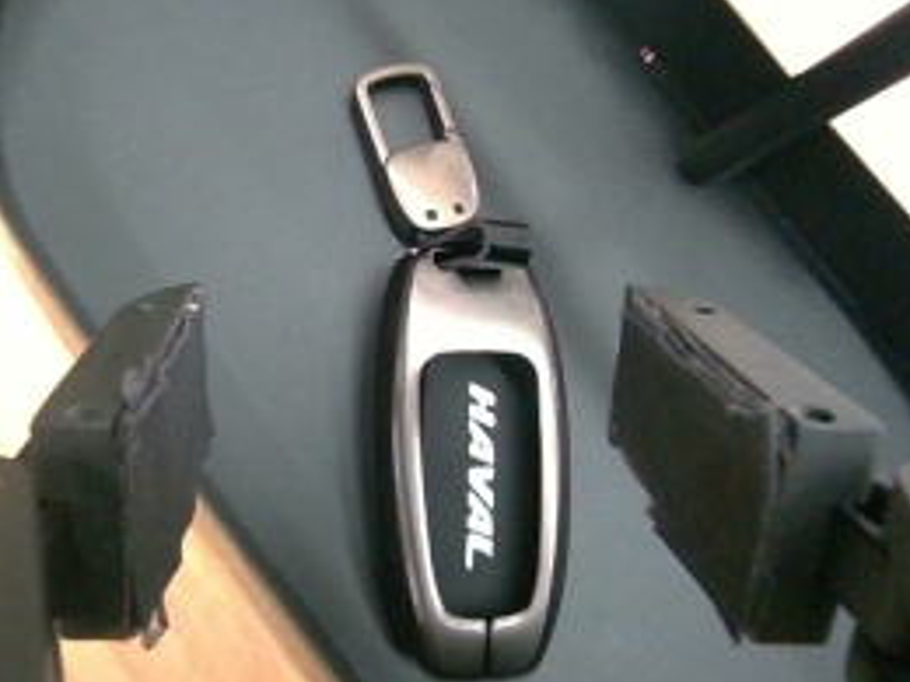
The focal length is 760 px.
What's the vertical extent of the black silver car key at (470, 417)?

1.6 centimeters

